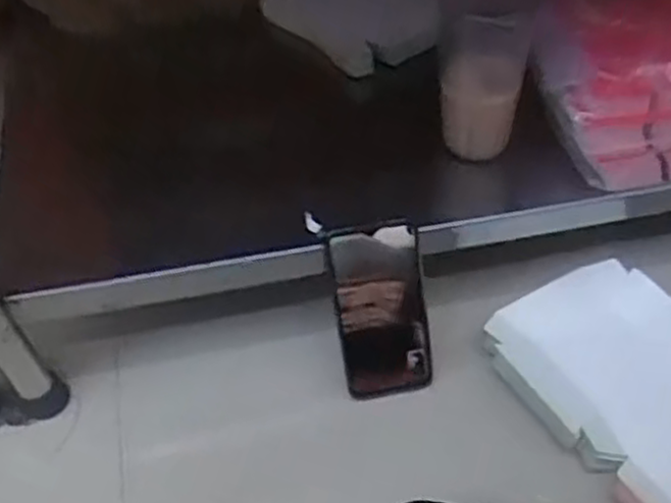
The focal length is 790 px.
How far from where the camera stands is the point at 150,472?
721 millimetres

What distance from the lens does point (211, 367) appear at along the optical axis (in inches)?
29.00

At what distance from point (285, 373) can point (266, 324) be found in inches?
1.86

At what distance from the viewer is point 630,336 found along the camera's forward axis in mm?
699

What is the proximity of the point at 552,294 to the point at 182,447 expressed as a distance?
0.375m

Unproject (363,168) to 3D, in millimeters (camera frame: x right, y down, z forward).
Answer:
(34, -91, 904)

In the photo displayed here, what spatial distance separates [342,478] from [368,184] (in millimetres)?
354

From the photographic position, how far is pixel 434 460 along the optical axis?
68.6cm

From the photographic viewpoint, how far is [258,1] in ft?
2.459

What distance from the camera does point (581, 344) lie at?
69.4 centimetres

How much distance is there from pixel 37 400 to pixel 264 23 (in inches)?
15.60

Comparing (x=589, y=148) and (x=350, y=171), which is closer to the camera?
(x=589, y=148)

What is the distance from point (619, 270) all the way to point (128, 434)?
19.45 inches

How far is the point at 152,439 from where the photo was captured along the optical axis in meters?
0.734

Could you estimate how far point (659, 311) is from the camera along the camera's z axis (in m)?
0.721

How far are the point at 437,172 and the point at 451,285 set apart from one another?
0.157 meters

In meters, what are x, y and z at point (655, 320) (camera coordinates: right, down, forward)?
(0.302, 0.064, 0.712)

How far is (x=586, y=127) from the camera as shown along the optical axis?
64.5 centimetres

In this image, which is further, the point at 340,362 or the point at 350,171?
the point at 350,171

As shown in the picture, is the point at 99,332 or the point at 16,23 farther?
the point at 16,23

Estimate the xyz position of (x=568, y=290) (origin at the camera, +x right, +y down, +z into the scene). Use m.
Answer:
(0.224, 0.037, 0.738)

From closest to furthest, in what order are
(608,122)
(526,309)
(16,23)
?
(608,122) → (526,309) → (16,23)

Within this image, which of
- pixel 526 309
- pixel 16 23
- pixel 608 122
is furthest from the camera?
pixel 16 23
